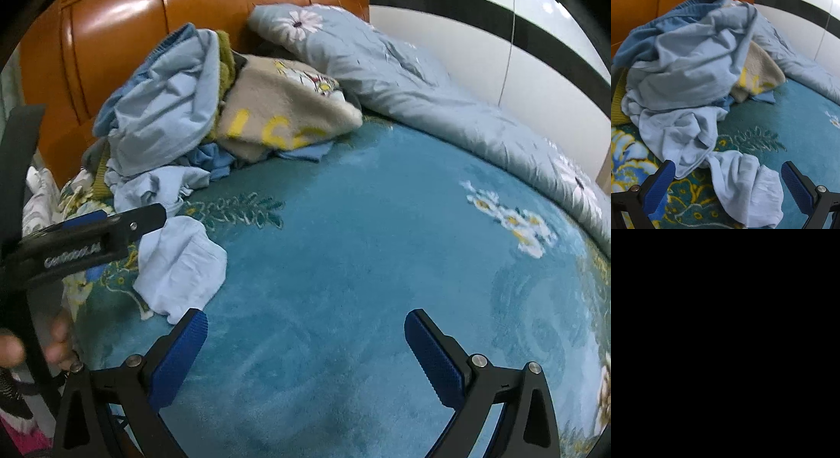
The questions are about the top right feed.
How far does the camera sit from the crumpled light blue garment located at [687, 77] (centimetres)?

14.4

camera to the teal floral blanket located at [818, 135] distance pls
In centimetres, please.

26.9

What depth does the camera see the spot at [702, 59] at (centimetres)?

14.4

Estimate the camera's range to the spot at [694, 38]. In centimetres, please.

13.9

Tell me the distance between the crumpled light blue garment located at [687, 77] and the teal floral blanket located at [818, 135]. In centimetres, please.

33.1

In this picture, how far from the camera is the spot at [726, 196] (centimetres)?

12.6

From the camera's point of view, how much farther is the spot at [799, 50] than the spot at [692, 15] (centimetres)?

123.0

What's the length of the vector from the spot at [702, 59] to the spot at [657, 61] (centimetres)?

5.9

